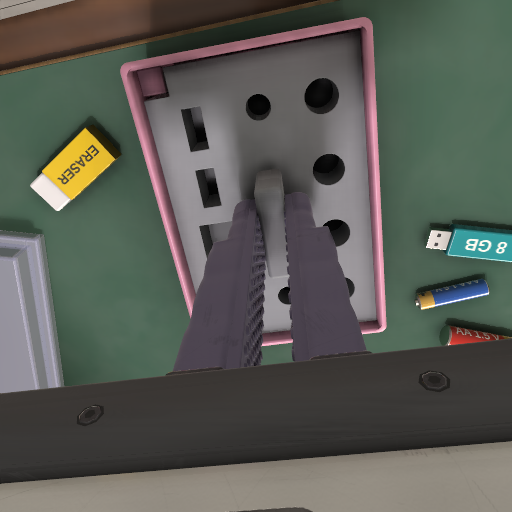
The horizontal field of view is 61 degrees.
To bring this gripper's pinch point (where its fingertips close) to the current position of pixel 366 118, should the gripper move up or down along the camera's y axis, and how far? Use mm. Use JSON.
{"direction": "up", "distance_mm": 46}

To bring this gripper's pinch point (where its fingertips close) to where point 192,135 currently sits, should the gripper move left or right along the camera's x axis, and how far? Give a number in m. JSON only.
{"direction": "left", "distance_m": 0.041}

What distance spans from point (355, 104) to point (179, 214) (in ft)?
0.330

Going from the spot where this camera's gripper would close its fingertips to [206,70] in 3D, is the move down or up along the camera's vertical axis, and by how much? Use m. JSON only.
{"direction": "up", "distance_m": 0.065}

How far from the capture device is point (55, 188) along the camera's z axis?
0.811ft

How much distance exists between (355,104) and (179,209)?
99 mm

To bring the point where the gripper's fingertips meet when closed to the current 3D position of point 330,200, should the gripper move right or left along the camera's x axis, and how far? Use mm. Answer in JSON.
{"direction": "right", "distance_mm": 28}

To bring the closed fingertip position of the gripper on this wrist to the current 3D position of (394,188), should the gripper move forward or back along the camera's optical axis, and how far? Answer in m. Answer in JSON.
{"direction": "forward", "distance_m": 0.045}

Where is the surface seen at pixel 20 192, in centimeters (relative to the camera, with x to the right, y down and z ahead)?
(-14.2, -3.8, 26.1)

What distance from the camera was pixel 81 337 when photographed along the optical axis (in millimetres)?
308

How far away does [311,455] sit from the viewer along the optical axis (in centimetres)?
6.3

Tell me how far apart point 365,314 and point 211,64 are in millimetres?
154

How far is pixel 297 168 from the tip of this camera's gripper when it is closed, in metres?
0.028

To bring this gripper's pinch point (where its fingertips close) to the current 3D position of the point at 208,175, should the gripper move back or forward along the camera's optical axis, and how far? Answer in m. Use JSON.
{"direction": "forward", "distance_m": 0.027}

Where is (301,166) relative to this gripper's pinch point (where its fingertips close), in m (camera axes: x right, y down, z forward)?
(0.013, -0.026, 0.002)

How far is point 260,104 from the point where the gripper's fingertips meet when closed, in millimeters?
58

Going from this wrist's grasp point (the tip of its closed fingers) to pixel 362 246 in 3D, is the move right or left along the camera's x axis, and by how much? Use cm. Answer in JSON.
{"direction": "right", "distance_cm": 4.7}

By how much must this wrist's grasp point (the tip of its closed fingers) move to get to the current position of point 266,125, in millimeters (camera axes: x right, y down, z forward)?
(-4, -43, -6)

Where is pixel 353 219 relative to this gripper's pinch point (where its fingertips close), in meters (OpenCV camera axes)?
(0.041, -0.001, 0.013)

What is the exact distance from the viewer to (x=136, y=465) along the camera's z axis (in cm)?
6.5
